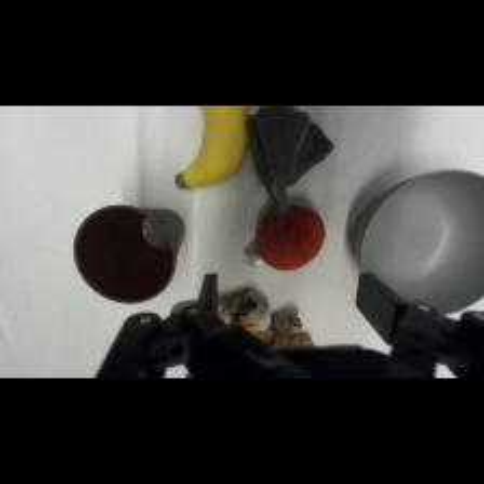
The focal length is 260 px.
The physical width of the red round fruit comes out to 3.1 in.
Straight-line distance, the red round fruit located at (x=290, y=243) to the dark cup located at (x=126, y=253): 7.6 in.
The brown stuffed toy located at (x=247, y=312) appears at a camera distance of 13.3 in.
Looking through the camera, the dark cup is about 12.2 in away.
